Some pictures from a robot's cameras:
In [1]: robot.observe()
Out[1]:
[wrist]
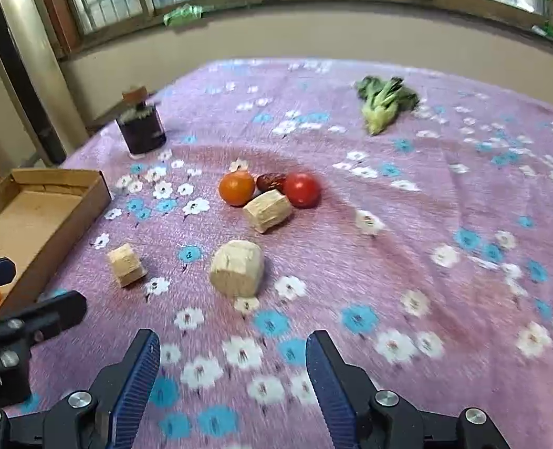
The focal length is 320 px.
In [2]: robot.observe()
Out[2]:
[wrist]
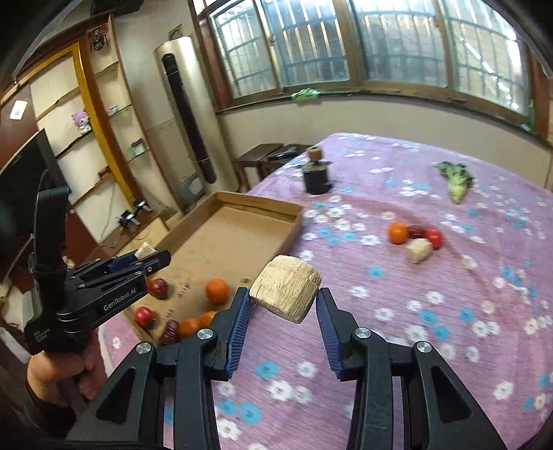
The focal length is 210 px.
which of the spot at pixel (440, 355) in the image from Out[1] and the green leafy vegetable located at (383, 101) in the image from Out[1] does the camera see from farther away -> green leafy vegetable located at (383, 101) in the image from Out[1]
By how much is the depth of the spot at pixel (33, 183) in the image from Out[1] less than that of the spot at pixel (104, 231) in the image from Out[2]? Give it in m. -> 1.140
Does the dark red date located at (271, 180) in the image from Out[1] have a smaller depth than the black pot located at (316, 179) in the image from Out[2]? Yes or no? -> Yes.
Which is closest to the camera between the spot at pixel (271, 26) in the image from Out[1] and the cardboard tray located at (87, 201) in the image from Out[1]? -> cardboard tray located at (87, 201) in the image from Out[1]
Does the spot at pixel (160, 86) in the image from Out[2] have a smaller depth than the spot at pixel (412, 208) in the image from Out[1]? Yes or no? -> No.
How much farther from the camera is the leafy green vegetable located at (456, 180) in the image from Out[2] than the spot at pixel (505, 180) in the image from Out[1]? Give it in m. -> 0.045
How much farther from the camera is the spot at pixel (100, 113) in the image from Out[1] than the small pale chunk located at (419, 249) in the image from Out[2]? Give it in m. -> 1.556
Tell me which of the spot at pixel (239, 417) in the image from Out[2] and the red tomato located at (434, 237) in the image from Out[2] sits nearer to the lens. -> spot at pixel (239, 417) in the image from Out[2]
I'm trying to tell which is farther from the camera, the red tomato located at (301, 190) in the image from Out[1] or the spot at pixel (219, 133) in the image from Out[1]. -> spot at pixel (219, 133) in the image from Out[1]
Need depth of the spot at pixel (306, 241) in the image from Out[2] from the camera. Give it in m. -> 0.335
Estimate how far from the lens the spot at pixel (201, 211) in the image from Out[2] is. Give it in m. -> 0.401
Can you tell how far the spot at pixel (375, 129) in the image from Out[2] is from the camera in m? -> 1.115
